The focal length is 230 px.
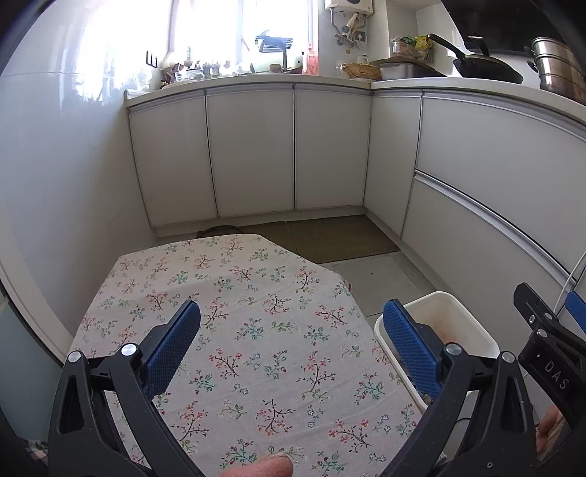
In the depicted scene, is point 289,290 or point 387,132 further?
point 387,132

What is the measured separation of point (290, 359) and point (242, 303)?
0.151 m

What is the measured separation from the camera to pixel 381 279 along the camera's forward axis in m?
0.848

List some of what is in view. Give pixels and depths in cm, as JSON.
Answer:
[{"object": "floral tablecloth", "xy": [241, 315], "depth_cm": 39.0}]

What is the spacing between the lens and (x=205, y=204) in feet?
3.518

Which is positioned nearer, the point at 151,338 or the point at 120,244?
the point at 151,338

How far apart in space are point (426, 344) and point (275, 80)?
3.487ft

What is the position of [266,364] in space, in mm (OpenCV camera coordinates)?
(-41, 189, 306)

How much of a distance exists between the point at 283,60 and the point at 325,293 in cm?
137.1

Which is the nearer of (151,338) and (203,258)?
(151,338)

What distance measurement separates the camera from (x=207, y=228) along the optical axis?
116.7 centimetres

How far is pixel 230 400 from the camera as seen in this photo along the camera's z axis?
0.249 meters

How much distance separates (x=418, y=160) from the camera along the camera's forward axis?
739 millimetres

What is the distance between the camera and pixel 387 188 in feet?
3.243

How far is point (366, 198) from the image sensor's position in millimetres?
1207

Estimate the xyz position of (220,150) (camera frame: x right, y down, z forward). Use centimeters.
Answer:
(-33.5, -41.2, 94.8)

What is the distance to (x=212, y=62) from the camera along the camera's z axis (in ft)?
3.741

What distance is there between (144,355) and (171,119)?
3.537ft
